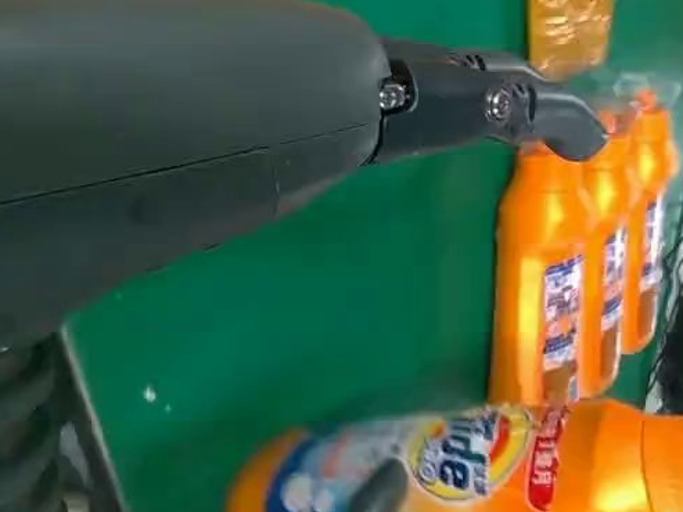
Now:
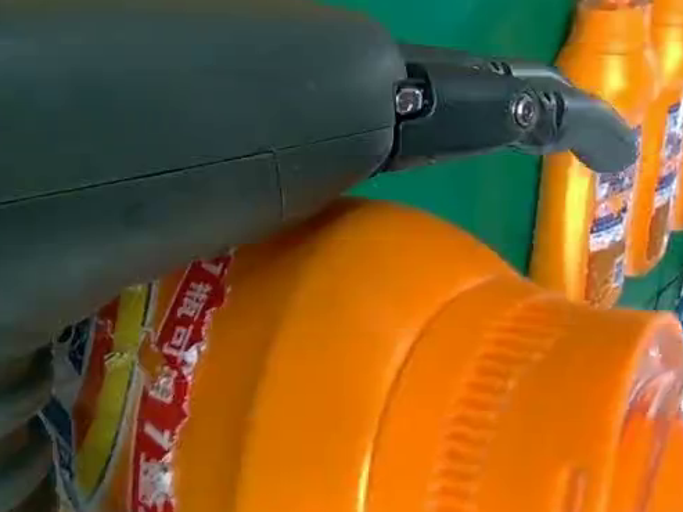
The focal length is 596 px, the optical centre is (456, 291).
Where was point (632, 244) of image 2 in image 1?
[584, 364]
